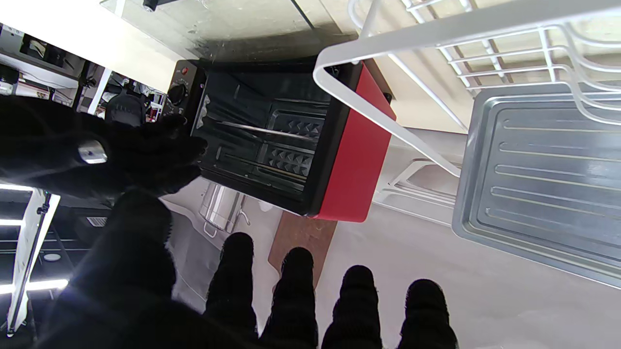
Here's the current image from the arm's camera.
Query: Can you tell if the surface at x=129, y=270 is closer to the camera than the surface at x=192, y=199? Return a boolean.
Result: True
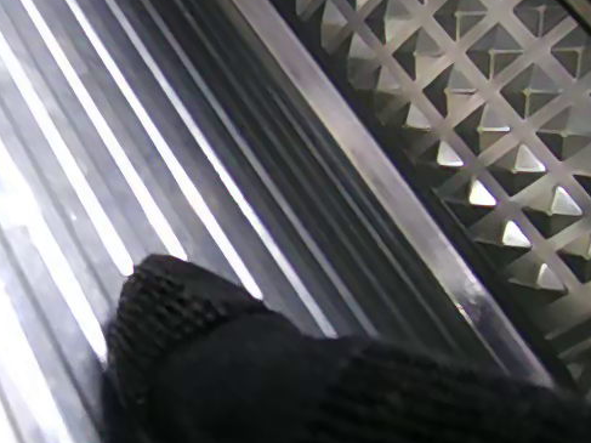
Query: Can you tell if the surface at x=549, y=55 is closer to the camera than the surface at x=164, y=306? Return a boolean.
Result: False
